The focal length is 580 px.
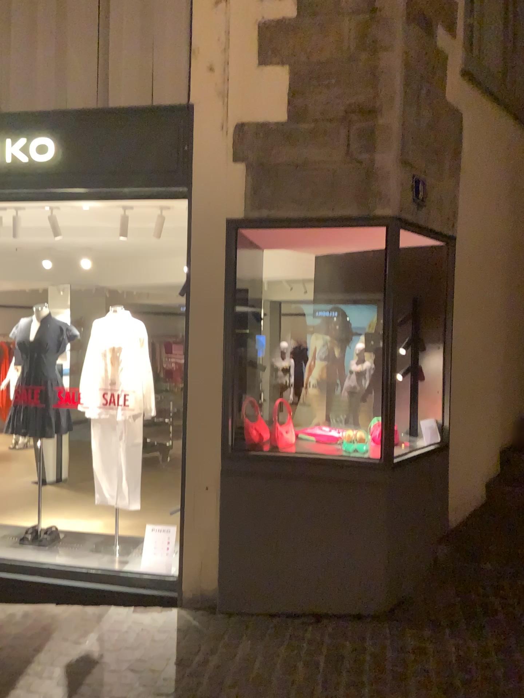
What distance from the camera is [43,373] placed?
4.09 meters

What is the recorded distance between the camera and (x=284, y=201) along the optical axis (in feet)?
11.2

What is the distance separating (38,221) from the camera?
4082 millimetres

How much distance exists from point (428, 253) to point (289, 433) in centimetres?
155

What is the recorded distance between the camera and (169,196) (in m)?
3.66

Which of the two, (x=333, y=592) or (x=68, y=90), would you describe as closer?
(x=333, y=592)

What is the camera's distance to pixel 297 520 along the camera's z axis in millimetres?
3443

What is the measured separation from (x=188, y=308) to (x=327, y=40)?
1.76 m

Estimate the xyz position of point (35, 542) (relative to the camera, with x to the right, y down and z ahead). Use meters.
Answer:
(-1.66, 1.48, 4.28)

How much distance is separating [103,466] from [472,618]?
8.47 ft

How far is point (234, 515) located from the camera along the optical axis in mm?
3541

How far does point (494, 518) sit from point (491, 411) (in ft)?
2.77

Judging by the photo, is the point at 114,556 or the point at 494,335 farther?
the point at 494,335

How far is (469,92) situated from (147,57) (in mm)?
2290

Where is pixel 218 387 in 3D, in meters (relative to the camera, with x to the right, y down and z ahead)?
(-0.26, 0.28, 3.56)

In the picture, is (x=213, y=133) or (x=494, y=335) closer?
(x=213, y=133)

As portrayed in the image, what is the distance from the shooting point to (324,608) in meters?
3.35

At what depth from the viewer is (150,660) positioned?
2.97 meters

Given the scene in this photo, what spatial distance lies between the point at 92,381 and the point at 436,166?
274 centimetres

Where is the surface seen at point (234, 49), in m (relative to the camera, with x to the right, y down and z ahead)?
(-0.16, -1.74, 3.47)

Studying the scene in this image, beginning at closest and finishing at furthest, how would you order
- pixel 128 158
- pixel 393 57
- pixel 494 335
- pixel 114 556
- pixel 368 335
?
pixel 393 57, pixel 128 158, pixel 114 556, pixel 368 335, pixel 494 335

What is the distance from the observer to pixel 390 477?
3.43 metres

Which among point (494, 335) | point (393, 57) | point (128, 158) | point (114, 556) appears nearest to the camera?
point (393, 57)
